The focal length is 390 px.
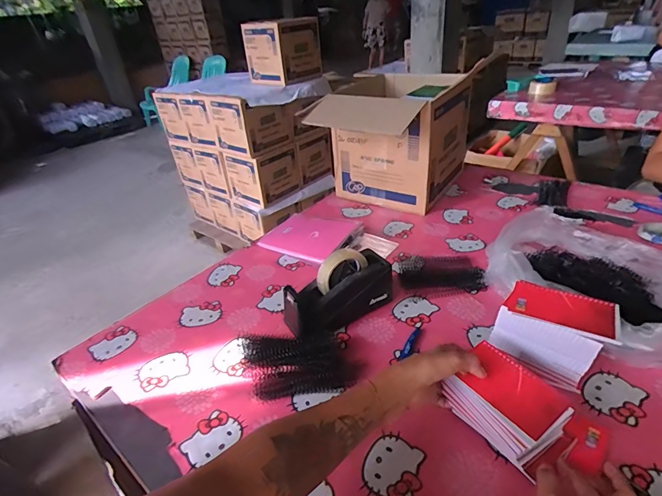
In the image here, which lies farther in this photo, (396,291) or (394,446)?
(396,291)

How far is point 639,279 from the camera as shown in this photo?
0.69 meters

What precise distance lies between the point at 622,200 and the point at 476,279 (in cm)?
57.4

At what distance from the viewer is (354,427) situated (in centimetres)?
43.9

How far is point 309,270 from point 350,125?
445mm

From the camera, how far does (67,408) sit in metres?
1.79

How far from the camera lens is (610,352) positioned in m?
0.61

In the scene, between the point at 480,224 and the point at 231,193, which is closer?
the point at 480,224

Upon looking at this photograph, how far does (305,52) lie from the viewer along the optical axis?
8.028ft

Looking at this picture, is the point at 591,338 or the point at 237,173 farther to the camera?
the point at 237,173

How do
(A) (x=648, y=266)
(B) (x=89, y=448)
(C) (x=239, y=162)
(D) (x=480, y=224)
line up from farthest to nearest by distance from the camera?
(C) (x=239, y=162)
(B) (x=89, y=448)
(D) (x=480, y=224)
(A) (x=648, y=266)

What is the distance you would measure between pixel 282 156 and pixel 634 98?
6.333 feet

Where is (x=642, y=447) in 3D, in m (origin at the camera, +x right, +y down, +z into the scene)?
(0.394, 0.253, 0.494)

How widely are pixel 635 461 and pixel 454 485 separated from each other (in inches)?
8.86

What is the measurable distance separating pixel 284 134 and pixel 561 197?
166.7cm

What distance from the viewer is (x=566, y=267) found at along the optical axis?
712 mm

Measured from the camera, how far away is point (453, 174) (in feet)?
4.01

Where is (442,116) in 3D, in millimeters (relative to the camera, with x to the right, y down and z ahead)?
(285, -338, 1004)

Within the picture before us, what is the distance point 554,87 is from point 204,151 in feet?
6.82

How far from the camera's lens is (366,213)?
1122 millimetres

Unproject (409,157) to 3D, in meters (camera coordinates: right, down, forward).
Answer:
(0.202, -0.234, 1.014)

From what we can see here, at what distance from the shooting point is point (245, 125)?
2.13 m

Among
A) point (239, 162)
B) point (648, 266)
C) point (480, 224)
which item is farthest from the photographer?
point (239, 162)
